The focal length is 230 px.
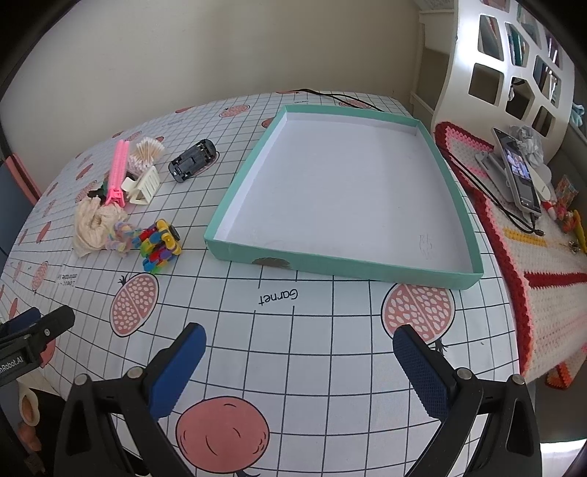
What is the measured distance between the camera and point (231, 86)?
494 millimetres

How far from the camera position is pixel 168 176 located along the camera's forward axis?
0.281 metres

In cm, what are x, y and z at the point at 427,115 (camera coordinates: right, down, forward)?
(30.8, -34.2, 38.9)

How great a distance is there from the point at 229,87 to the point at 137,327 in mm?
657

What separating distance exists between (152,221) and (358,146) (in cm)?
28.8

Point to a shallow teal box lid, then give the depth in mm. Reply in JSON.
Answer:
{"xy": [345, 267], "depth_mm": 164}

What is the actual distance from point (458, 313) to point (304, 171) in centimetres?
21.9

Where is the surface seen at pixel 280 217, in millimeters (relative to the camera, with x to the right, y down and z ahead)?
(-16, -39, 213)

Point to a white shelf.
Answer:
(514,62)

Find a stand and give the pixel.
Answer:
[494,176]

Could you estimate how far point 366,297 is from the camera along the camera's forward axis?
16.8cm

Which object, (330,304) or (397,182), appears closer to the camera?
(330,304)

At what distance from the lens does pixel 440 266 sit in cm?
17.4

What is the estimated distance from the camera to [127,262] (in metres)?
0.200

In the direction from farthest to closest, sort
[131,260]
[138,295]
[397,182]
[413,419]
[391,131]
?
[391,131] > [397,182] > [131,260] > [138,295] > [413,419]

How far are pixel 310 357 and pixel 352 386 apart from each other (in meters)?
0.036

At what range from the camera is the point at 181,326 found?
161 mm

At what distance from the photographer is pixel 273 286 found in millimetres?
178

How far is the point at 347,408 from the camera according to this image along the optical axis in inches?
4.91
